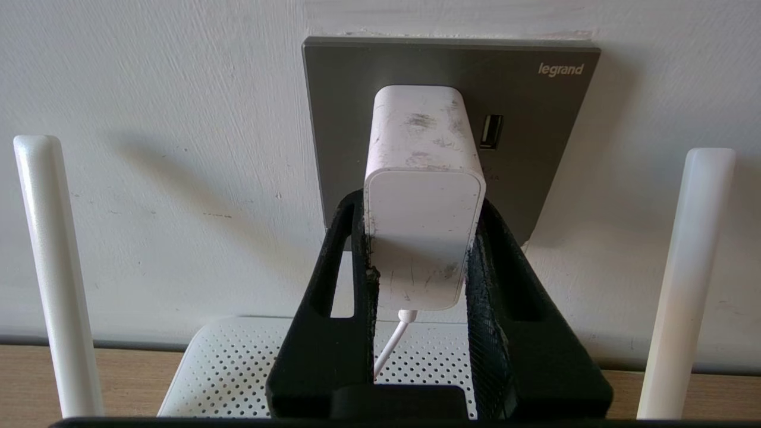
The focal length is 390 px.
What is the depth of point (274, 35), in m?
0.119
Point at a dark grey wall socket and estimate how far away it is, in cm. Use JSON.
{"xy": [519, 79], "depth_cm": 11.5}
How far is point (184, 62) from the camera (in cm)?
12.6
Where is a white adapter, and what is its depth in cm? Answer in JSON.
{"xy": [424, 176], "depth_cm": 9.4}
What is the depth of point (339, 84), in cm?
11.9
